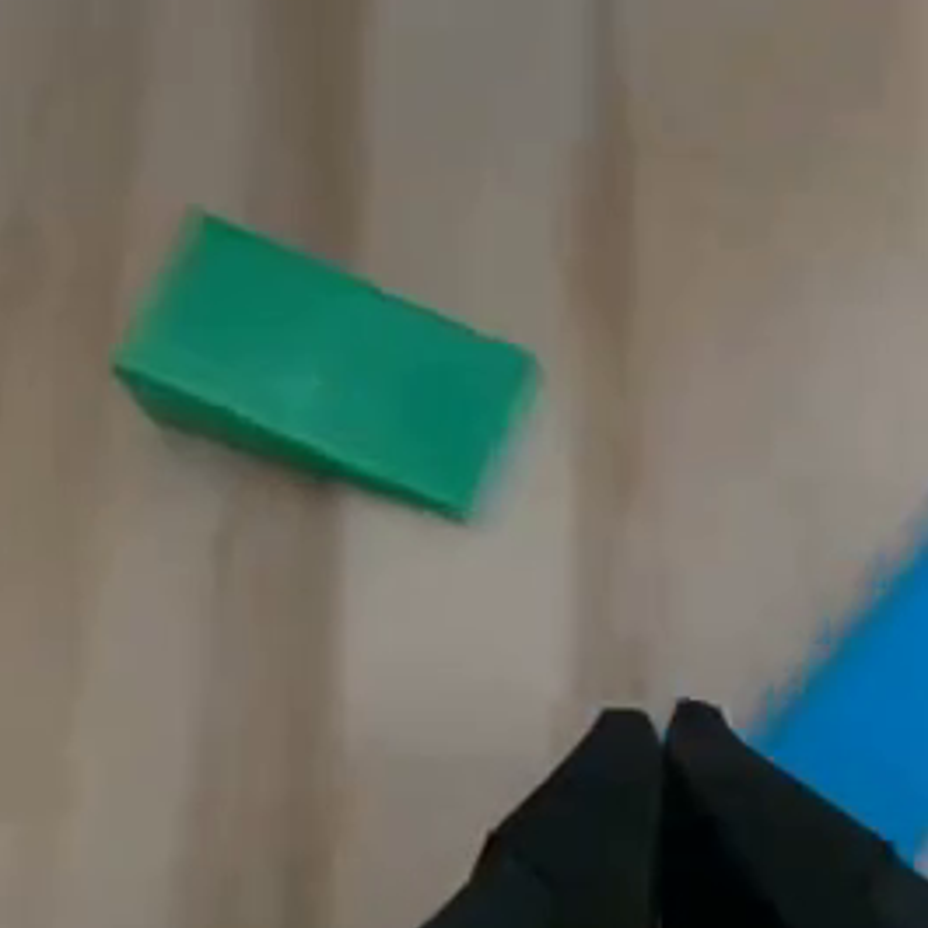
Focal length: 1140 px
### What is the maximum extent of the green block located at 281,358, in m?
0.059 metres.

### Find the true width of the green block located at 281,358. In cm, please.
3.0 centimetres.

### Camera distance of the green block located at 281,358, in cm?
17.5 centimetres.

